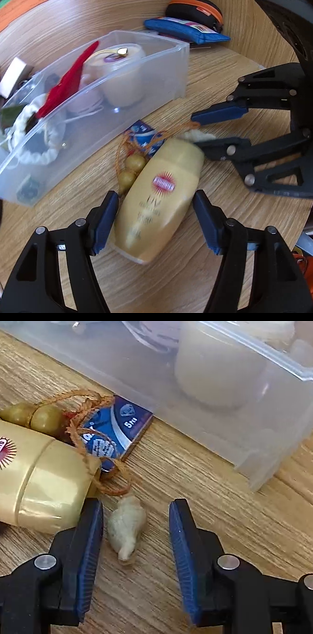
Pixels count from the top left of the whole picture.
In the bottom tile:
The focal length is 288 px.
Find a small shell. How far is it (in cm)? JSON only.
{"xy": [126, 524], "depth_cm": 12.1}
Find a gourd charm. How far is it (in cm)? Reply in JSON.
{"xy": [33, 416], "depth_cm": 13.8}
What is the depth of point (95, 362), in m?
0.166
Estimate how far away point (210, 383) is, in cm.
12.3
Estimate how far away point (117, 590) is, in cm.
10.9
